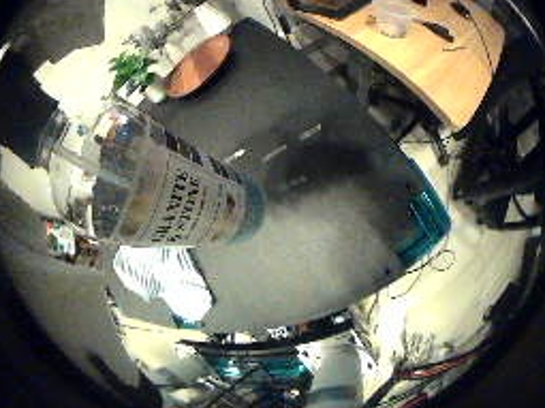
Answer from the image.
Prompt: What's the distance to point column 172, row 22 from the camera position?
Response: Roughly 9.8 in from the viewpoint.

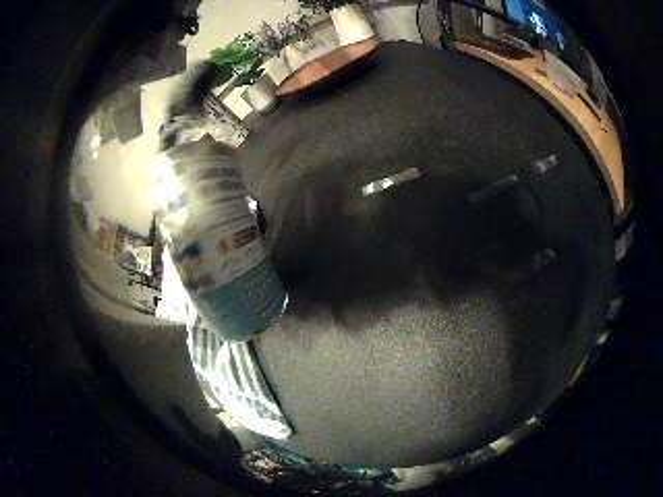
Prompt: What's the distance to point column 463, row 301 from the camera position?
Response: Roughly 3.0 in from the viewpoint.

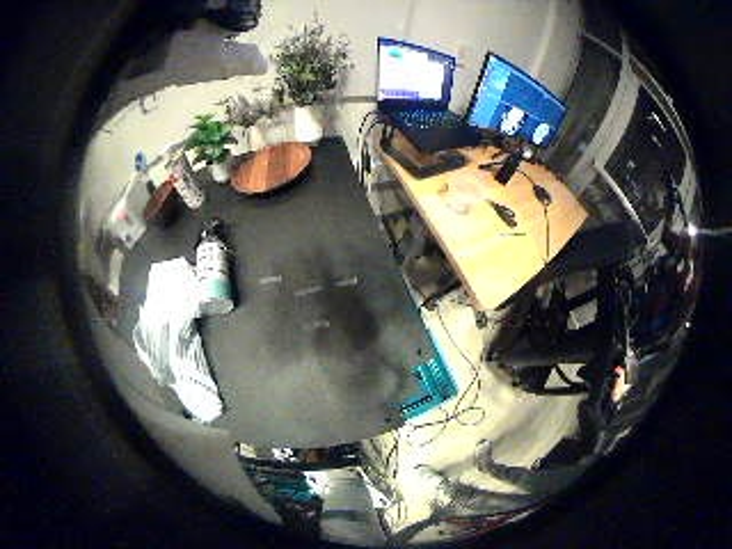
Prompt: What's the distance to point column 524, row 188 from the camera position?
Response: Roughly 26.0 in from the viewpoint.

